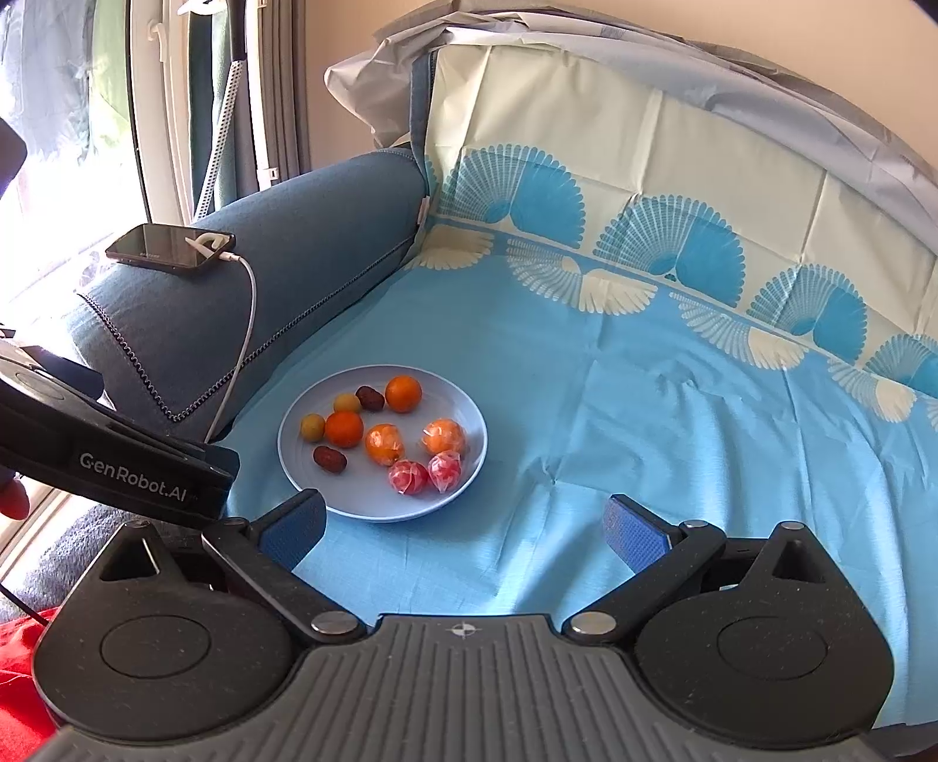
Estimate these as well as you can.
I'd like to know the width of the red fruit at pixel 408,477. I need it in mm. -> 33 millimeters
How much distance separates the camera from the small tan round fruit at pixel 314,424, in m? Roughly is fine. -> 0.41 meters
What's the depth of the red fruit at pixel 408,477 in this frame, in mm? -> 374 millimeters
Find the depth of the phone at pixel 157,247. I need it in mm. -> 375 millimeters
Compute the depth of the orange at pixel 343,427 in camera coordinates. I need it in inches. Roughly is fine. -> 16 inches
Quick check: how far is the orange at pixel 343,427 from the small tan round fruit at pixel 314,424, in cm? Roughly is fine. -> 3 centimeters
